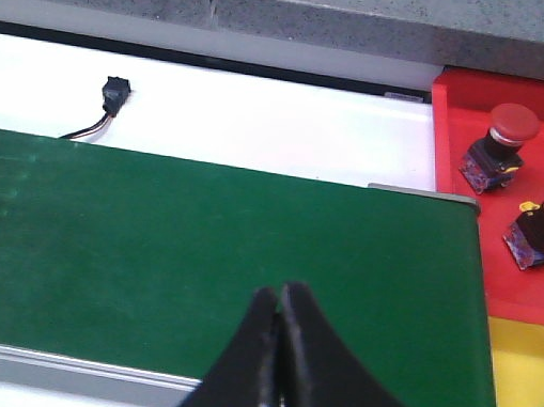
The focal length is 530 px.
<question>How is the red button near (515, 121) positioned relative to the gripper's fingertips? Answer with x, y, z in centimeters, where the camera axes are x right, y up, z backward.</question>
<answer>(18.0, 7.9, -28.7)</answer>
